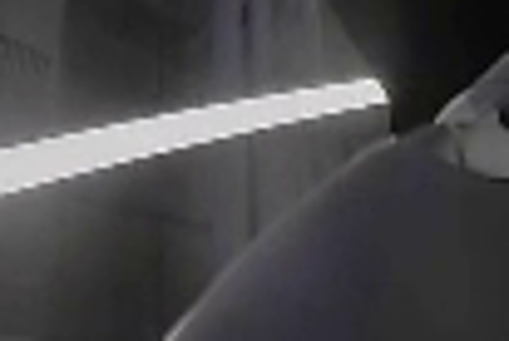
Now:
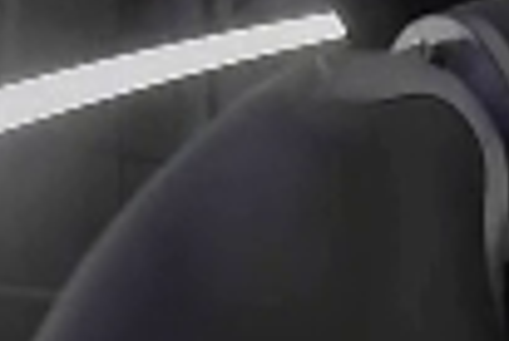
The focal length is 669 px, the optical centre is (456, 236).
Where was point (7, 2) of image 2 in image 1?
[50, 59]
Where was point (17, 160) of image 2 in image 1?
[56, 218]
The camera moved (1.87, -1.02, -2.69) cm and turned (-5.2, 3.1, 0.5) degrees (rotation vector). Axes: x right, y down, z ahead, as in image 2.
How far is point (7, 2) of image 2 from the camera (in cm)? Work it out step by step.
In image 1: (50, 59)
Lens distortion: too large to triangulate
Depth ≈ 186.7 cm
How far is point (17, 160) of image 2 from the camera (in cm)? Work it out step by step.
In image 1: (56, 218)
Lens distortion: too large to triangulate
Depth ≈ 189.1 cm
